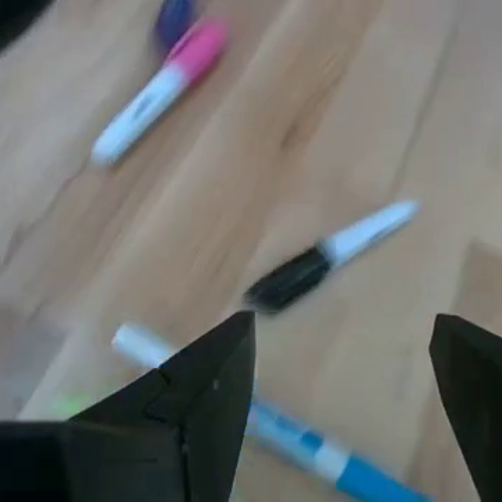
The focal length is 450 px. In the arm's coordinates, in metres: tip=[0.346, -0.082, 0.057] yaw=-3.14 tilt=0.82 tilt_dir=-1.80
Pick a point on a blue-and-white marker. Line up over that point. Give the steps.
Blue-and-white marker: at (300, 444)
Going straight down, the gripper lands at: (290, 381)
Offset right in the picture ≈ 0.002 m
Offset up in the picture ≈ -0.022 m
Picture right, in the arm's axes = (cos(yaw), sin(yaw)) = (cos(-3.14), sin(-3.14)) = (-1.000, -0.002)
Picture up, in the arm's axes = (-sin(yaw), cos(yaw)) = (0.002, -1.000)
Move = offset right * picture right + offset up * picture up = 0.002 * (-1.000, -0.002) + (-0.022) * (0.002, -1.000) = (-0.002, 0.022) m
New position = tip + move = (0.346, -0.082) + (-0.002, 0.022) = (0.344, -0.060) m
Distance to move = sqrt((-0.002)^2 + 0.022^2) = 0.022 m
Lined up already (within 0.02 m)? 0.022 >= 0.02, so no
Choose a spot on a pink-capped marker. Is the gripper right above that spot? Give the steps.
Pink-capped marker: at (193, 56)
Going straight down, the gripper lands at: (290, 381)
Offset right in the picture ≈ -0.051 m
Offset up in the picture ≈ 0.133 m
Picture right, in the arm's axes = (cos(yaw), sin(yaw)) = (cos(-3.14), sin(-3.14)) = (-1.000, -0.002)
Picture up, in the arm's axes = (-sin(yaw), cos(yaw)) = (0.002, -1.000)
Move = offset right * picture right + offset up * picture up = -0.051 * (-1.000, -0.002) + 0.133 * (0.002, -1.000) = (0.051, -0.133) m
New position = tip + move = (0.346, -0.082) + (0.051, -0.133) = (0.397, -0.215) m
Distance to move = sqrt(0.051^2 + (-0.133)^2) = 0.142 m
Lined up (within 0.02 m)? 0.142 >= 0.02, so no
